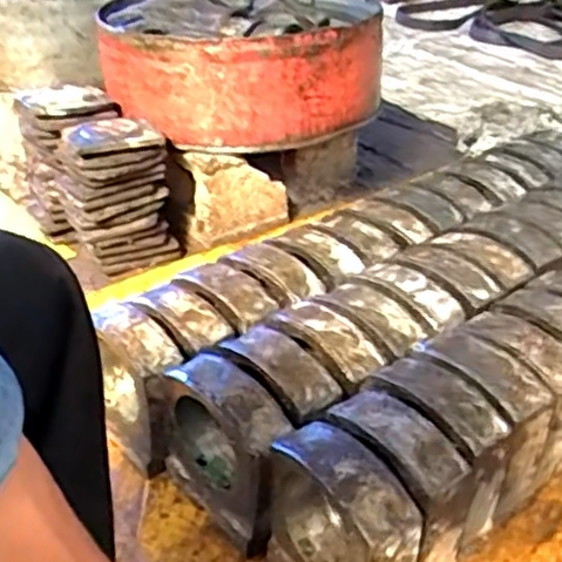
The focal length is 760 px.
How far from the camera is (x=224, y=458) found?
0.923 m

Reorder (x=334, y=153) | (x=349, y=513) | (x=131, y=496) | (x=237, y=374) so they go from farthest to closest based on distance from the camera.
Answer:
(x=334, y=153)
(x=131, y=496)
(x=237, y=374)
(x=349, y=513)

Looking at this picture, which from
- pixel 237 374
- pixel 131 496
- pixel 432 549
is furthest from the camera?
pixel 131 496

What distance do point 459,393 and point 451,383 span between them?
1.9cm

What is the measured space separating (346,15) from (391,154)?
1.387ft

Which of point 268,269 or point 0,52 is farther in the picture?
point 0,52

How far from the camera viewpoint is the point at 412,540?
707 millimetres

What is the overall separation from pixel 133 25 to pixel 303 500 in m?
0.918

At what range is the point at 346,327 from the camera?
924 mm

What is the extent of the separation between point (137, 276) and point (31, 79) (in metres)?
0.595

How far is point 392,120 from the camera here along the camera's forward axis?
6.283 ft

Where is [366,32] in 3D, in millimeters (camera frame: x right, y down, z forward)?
(143, -416, 1286)

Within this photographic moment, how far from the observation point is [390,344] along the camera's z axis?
3.050 ft

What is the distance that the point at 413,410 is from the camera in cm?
79.9

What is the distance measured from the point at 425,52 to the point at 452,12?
268 millimetres

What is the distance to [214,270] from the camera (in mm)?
1039

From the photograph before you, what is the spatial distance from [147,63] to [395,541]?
0.941 metres

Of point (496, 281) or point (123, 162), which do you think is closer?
point (496, 281)

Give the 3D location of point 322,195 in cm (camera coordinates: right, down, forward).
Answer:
(8.8, -18.3, 163.7)

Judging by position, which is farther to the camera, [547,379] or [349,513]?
[547,379]

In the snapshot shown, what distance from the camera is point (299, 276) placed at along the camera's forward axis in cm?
102.8

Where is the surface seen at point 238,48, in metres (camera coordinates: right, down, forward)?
(-0.069, -0.381, 1.262)

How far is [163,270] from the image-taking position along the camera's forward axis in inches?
55.94
